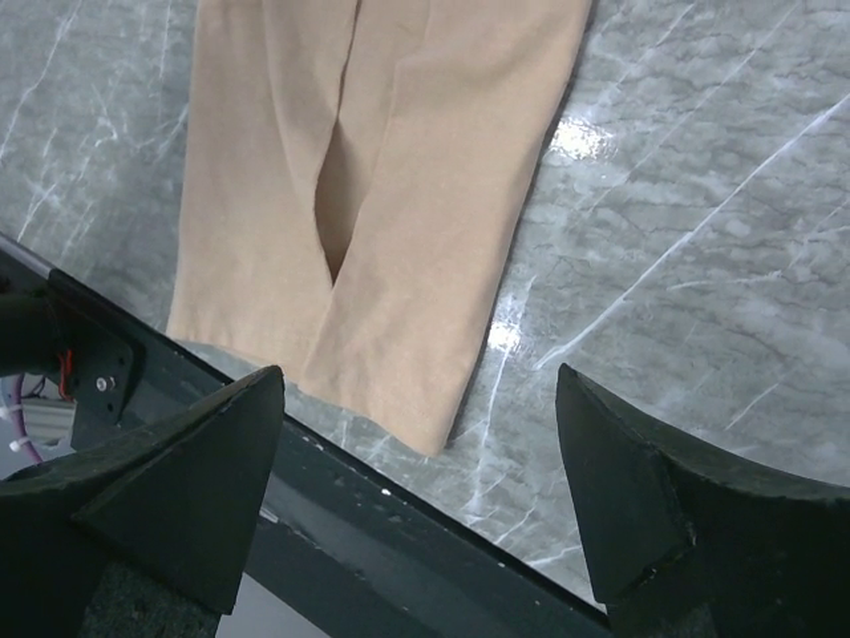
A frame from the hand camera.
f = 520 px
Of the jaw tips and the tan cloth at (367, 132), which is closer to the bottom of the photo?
The jaw tips
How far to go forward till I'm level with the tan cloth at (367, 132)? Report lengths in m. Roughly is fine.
0.19 metres
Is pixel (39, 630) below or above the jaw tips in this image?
Below
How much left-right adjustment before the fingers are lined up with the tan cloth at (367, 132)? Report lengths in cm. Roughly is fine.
Left: 4 centimetres
